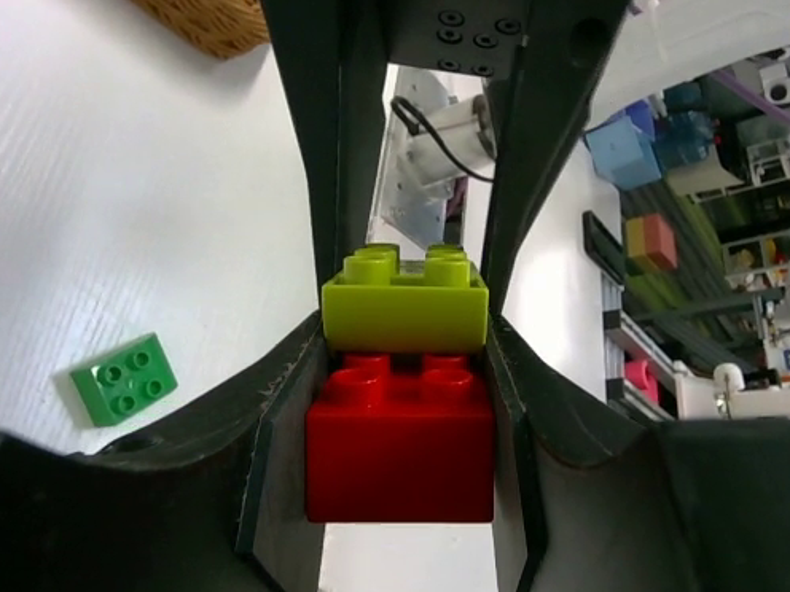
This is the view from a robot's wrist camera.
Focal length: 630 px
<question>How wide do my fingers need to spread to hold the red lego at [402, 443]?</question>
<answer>3.1 centimetres</answer>
